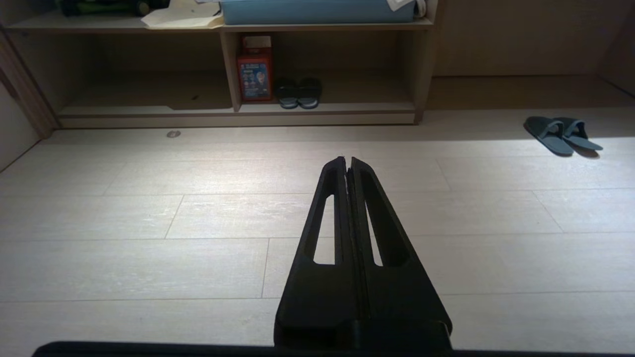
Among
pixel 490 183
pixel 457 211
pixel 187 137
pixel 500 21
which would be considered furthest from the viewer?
pixel 500 21

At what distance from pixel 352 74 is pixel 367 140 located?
508mm

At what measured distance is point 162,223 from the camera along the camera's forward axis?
3.330 feet

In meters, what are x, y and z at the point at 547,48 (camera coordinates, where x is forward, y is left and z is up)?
(1.758, -1.253, 0.727)

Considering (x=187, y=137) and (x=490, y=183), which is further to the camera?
(x=187, y=137)

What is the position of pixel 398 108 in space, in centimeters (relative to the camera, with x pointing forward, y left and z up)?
(143.3, -35.2, 32.2)

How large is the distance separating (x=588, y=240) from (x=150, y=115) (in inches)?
66.22

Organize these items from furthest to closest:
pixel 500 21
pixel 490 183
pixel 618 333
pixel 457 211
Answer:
1. pixel 500 21
2. pixel 490 183
3. pixel 457 211
4. pixel 618 333

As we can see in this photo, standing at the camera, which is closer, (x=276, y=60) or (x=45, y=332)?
(x=45, y=332)

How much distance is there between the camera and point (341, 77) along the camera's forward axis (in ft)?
5.494

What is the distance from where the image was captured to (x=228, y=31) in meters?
1.198

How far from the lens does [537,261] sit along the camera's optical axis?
0.899 m

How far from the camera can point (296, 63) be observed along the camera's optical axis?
69.60 inches

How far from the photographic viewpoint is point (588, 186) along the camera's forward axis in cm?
113.2

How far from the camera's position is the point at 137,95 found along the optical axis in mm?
1540

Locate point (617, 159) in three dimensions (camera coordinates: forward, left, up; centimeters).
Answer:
(125.0, -116.5, 8.3)

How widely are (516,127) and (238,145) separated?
4.020ft

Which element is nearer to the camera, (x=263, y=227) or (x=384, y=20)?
(x=263, y=227)

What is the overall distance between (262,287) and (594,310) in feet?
2.722

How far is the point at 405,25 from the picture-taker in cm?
119.7

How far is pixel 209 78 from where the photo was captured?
166.2 cm

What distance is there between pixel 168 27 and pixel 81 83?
754 mm

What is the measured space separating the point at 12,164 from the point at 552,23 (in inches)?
101.60
